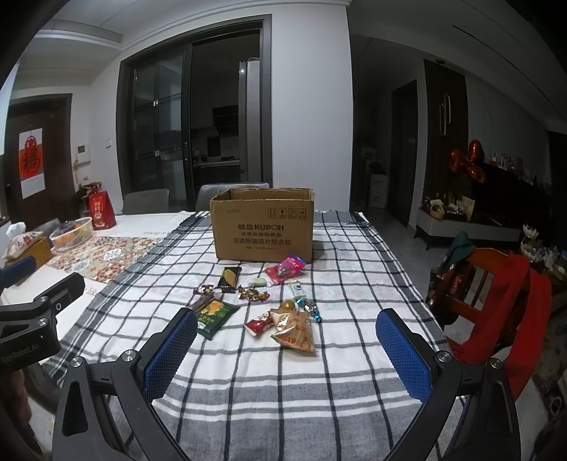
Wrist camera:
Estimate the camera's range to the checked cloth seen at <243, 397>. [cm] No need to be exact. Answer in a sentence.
The camera is separated from the checked cloth seen at <243, 397> by 22 cm.
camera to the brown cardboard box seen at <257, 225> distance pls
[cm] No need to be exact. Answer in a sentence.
In this image, the depth of the brown cardboard box seen at <257, 225> is roughly 48 cm.
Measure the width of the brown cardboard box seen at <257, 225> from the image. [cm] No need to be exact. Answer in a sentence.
The brown cardboard box seen at <257, 225> is approximately 23 cm in width.
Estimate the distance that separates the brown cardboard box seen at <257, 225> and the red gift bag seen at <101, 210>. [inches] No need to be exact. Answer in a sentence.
distance from the brown cardboard box seen at <257, 225> to the red gift bag seen at <101, 210> is roughly 35 in
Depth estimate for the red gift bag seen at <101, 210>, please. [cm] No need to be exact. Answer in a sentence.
Measured from the camera, the red gift bag seen at <101, 210> is 76 cm away.
